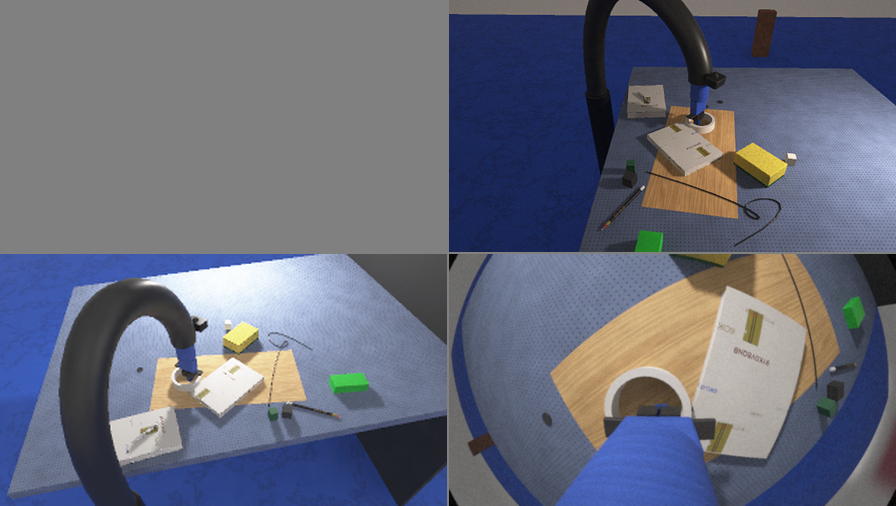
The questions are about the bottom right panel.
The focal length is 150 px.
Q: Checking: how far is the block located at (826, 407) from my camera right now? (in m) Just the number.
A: 0.160
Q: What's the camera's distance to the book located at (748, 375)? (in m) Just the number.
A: 0.157
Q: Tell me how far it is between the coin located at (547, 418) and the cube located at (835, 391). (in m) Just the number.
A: 0.474
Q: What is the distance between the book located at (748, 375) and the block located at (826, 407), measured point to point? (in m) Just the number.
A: 0.174
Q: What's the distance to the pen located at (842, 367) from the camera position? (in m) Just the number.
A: 0.167
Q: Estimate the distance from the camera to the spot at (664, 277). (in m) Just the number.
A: 0.158
